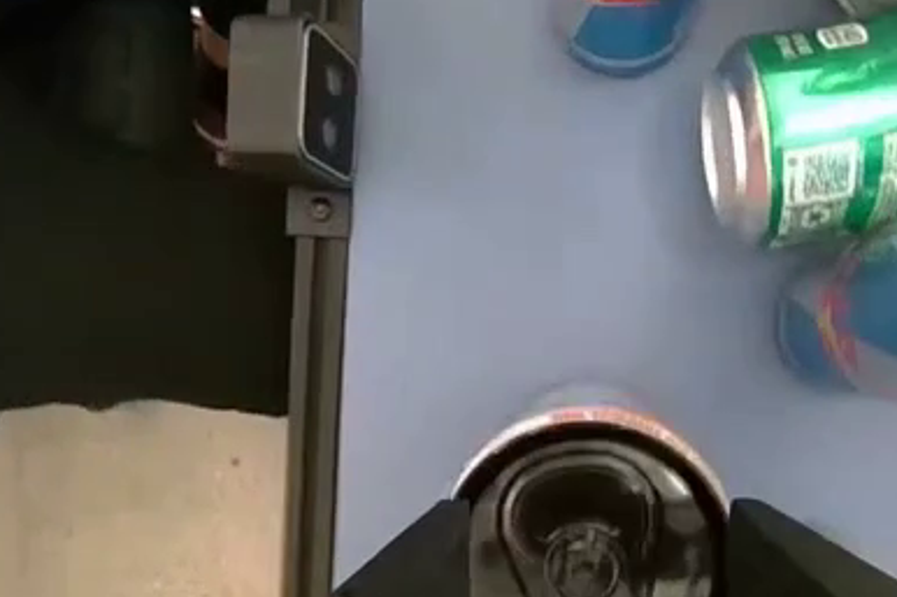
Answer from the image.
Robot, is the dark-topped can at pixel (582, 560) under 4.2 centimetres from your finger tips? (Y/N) Y
